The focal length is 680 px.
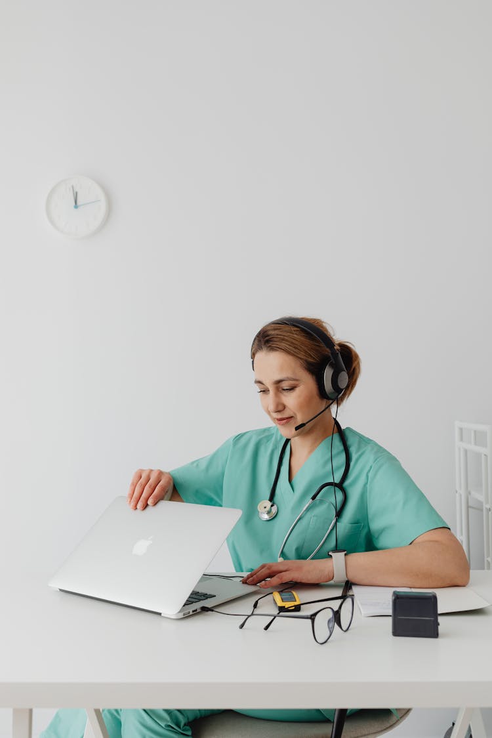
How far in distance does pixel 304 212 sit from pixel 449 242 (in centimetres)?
48

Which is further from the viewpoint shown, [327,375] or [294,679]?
[327,375]

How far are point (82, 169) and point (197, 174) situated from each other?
380 millimetres

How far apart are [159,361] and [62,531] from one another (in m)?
0.64

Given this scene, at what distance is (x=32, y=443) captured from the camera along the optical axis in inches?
88.1

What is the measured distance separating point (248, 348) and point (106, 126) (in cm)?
87

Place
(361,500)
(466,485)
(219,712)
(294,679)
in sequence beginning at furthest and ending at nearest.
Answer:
(466,485) > (361,500) > (219,712) > (294,679)

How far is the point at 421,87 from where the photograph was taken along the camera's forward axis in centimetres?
221

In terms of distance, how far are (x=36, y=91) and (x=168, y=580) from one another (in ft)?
6.11

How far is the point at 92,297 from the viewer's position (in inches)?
88.5

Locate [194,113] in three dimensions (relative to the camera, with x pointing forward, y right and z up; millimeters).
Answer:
(2254, -170, 844)

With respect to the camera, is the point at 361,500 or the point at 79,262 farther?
the point at 79,262

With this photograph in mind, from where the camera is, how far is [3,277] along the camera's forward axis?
88.9 inches

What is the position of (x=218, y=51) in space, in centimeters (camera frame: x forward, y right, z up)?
(224, -9, 105)

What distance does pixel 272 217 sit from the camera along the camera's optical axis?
223cm

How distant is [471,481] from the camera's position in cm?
216

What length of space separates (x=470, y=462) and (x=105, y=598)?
1452mm

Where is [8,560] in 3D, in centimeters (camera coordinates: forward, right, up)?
(223, -78, -63)

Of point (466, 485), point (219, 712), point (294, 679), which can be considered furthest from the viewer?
point (466, 485)

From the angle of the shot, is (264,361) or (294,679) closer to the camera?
(294,679)

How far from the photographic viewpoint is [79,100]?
7.39 feet

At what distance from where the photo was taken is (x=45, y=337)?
2.25 m

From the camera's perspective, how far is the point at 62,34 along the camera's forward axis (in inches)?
88.8
